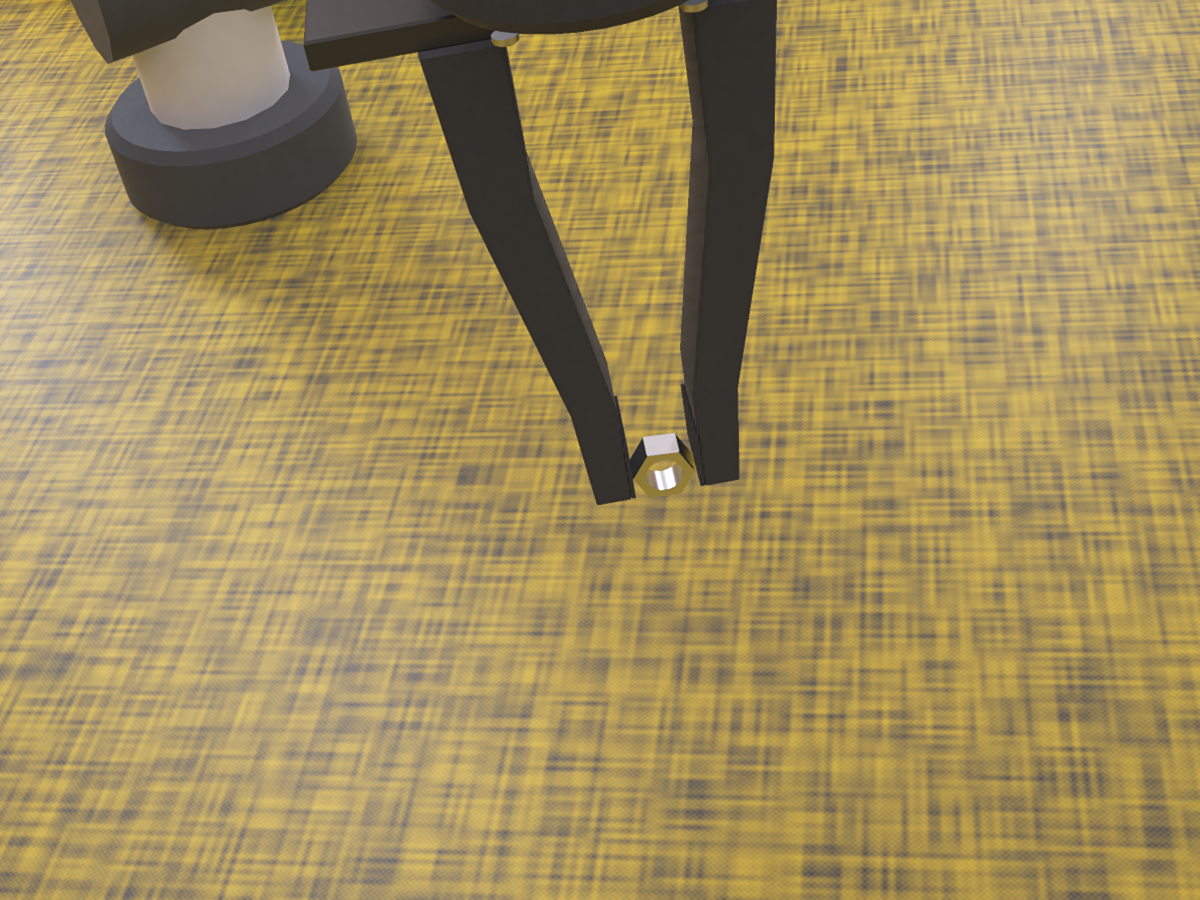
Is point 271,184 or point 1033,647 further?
point 271,184

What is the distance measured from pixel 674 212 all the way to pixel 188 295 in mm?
182

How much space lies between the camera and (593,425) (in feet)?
1.21

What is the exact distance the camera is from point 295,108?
650 millimetres

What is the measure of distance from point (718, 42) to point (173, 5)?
34.7 cm

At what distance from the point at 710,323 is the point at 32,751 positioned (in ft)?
0.77

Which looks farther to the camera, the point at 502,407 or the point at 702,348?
the point at 502,407

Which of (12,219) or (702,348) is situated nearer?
(702,348)

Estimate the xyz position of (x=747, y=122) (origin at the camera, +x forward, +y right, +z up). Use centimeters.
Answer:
(32.7, 2.8, 6.3)

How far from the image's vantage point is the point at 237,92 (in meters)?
0.64

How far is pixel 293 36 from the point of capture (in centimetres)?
77.6

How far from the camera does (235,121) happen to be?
648mm

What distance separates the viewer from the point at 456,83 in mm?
314

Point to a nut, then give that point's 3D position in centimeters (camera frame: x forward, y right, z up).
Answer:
(661, 452), at (38.5, 1.4, -0.1)

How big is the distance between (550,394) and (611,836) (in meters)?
0.18

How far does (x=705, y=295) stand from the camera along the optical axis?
0.35 metres

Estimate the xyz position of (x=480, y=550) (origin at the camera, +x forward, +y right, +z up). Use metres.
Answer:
(0.502, -0.035, -0.030)

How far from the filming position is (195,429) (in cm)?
56.4
